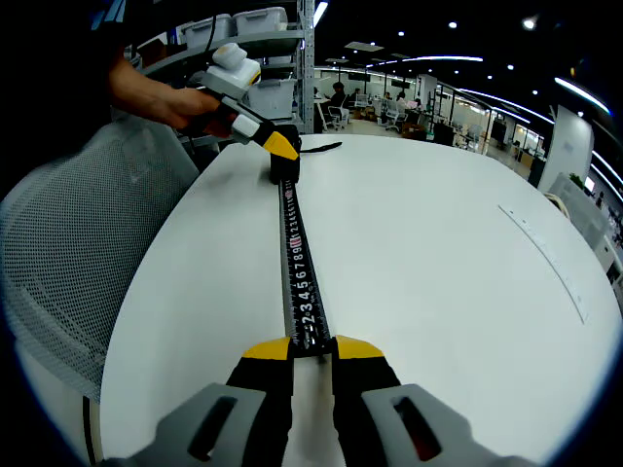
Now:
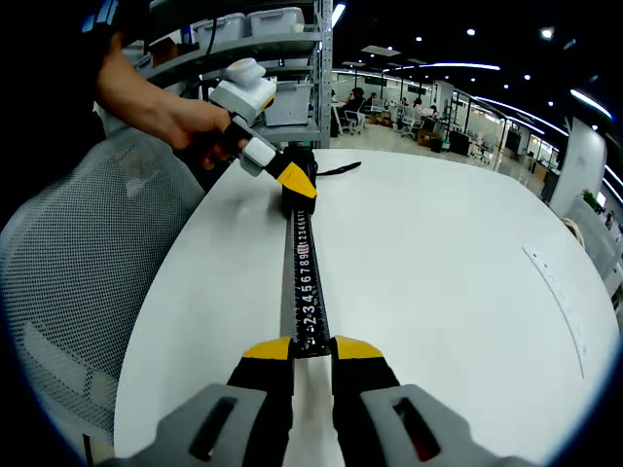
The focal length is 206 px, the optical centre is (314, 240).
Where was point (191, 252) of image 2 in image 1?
[190, 215]
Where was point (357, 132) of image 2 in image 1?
[341, 127]
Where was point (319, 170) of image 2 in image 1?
[303, 147]
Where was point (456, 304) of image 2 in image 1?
[432, 241]
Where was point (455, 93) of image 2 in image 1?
[438, 86]
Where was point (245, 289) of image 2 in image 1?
[241, 234]
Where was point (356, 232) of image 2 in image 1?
[337, 191]
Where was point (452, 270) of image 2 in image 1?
[426, 217]
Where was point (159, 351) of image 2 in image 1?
[158, 293]
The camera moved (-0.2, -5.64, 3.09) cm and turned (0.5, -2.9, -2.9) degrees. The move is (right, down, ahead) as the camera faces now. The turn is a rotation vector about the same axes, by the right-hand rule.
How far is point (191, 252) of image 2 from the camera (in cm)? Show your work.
Match in image 1: (190, 215)
Lens distortion: too large to triangulate
Depth by eye ≈ 22.7 cm
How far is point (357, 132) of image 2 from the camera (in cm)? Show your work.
Match in image 1: (341, 127)
Lens distortion: too large to triangulate
Depth by eye ≈ 422.0 cm
